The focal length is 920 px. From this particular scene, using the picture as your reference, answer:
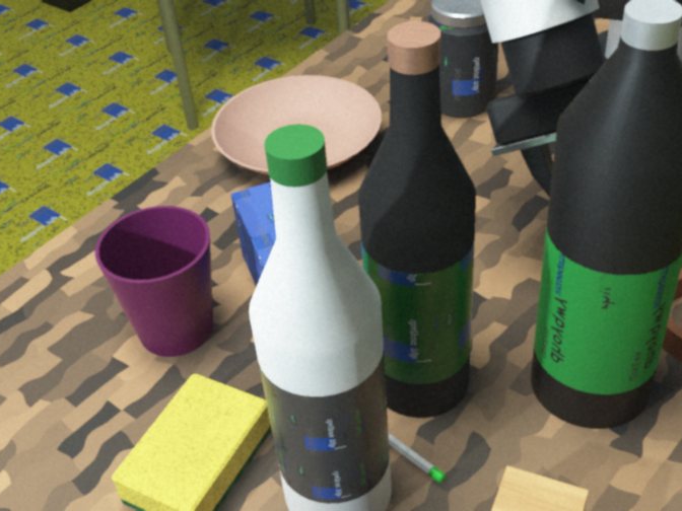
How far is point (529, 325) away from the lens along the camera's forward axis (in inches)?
29.82

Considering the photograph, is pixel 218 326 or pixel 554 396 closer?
pixel 554 396

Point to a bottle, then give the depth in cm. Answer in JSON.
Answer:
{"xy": [618, 224], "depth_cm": 54.9}

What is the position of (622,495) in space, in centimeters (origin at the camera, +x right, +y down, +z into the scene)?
(19.2, 16.4, 63.7)

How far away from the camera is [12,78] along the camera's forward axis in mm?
2384

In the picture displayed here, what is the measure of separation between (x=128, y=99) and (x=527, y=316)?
1703 mm

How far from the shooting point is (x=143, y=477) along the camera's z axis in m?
0.633

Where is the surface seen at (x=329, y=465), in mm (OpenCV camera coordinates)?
(-7, 131, 572)

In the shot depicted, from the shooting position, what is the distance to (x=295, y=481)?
0.597 m

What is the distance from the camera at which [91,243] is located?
0.873m

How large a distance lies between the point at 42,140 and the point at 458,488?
5.773 feet

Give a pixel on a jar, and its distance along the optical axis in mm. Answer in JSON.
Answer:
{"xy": [465, 58], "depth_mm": 928}

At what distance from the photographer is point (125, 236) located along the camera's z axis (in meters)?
0.747

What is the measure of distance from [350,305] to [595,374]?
0.225 meters

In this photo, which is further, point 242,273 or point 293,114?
point 293,114

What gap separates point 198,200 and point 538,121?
14.46 inches

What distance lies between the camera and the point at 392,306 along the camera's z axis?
2.042ft

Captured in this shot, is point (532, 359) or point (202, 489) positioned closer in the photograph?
point (202, 489)

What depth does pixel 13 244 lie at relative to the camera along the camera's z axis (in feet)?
6.169
